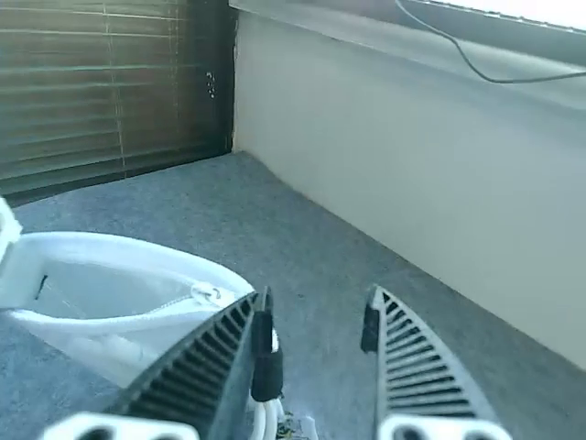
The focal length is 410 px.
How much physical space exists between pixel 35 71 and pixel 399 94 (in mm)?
460

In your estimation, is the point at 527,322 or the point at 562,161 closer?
the point at 562,161

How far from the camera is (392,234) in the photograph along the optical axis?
55.2 centimetres

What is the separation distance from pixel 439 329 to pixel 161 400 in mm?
408

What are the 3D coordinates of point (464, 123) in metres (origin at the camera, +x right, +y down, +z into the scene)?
(0.164, -0.099, 0.422)

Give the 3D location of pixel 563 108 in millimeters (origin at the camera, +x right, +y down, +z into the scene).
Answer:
(220, -95, 351)

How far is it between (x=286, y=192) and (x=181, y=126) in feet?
0.707

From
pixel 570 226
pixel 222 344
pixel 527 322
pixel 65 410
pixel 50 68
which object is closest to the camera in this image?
pixel 222 344

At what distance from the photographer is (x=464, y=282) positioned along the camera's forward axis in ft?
1.631

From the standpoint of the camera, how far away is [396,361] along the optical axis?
0.093 m

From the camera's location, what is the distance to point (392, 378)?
8.8 cm

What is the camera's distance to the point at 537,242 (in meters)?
0.415

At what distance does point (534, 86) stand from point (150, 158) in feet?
1.850

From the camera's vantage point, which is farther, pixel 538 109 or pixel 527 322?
pixel 527 322

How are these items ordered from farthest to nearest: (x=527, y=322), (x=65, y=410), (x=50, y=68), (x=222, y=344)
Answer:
1. (x=50, y=68)
2. (x=527, y=322)
3. (x=65, y=410)
4. (x=222, y=344)

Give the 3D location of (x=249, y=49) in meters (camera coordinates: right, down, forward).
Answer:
(-0.084, -0.261, 0.635)

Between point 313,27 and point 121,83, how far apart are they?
301 millimetres

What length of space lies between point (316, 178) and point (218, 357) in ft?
1.762

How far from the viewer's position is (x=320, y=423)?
344 mm

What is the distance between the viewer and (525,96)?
371 millimetres

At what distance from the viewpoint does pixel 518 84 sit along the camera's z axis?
0.353 metres

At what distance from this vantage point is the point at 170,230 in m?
0.537
